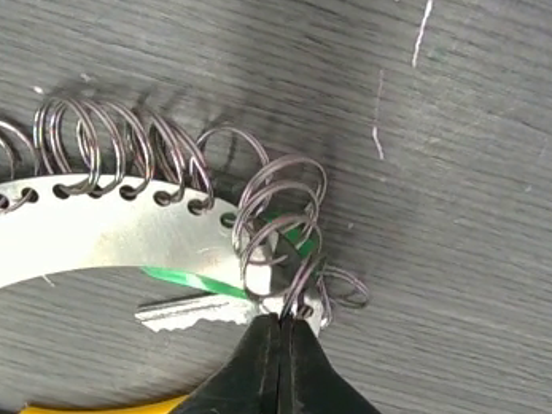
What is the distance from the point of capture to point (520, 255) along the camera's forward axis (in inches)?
6.00

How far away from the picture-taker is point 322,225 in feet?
0.50

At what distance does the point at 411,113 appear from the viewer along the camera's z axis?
139 millimetres

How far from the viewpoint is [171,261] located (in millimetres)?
158

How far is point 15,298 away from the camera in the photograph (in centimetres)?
17.1

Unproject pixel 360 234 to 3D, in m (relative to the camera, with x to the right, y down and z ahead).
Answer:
(0.021, 0.007, 0.153)

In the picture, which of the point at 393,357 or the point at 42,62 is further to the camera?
the point at 393,357

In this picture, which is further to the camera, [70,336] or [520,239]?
[70,336]

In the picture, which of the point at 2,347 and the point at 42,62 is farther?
the point at 2,347

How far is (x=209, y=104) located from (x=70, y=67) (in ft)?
0.10

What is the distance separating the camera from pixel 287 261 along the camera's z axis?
0.506 feet

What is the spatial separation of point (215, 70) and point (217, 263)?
0.05 meters

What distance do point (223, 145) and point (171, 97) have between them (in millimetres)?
16

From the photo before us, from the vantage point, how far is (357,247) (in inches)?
6.11

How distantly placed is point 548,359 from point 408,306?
4.3 cm

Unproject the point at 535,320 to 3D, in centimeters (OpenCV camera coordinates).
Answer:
(6.8, 3.0, 16.1)

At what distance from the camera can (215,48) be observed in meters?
0.14

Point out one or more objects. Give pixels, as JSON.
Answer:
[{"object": "keyring", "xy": [91, 225]}]
